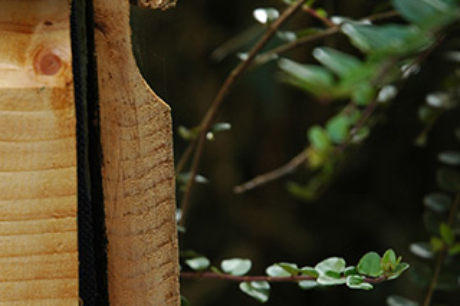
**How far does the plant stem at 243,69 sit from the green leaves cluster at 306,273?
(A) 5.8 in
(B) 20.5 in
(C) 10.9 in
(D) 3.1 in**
(D) 3.1 in

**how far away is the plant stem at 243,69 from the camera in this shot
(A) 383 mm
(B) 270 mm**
(A) 383 mm

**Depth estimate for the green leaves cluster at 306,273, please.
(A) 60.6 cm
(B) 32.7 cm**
(B) 32.7 cm

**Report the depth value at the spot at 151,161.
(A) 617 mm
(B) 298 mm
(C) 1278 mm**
(B) 298 mm

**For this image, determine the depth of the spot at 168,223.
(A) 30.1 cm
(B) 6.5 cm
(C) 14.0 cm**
(A) 30.1 cm

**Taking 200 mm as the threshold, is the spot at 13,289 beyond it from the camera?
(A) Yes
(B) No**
(A) Yes

